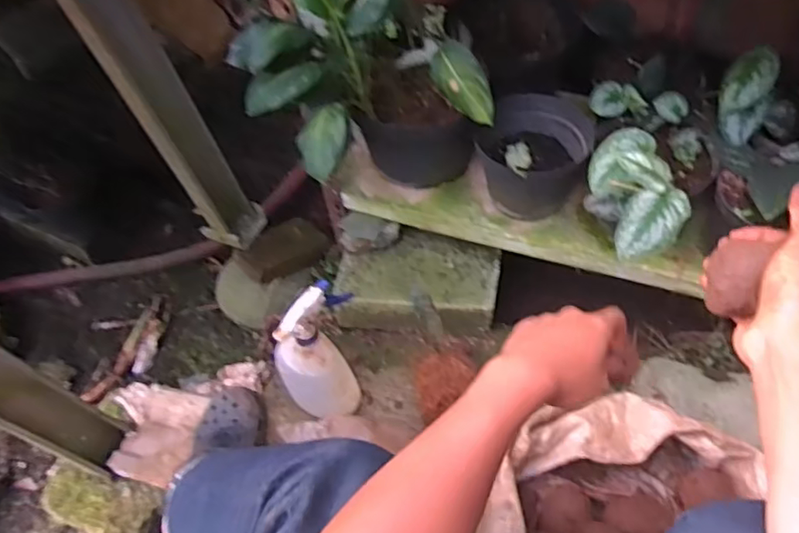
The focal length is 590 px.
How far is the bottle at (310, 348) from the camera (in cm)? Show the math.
Endpoints: (309, 285), (325, 419)
True span ~ 19.2 cm
Span in the image = sqrt((325 - 309)**2 + (419 - 285)**2) = 135 px
Depth = focal length * true span / span in the image = 590 * 19.2 / 135 = 83.9 cm
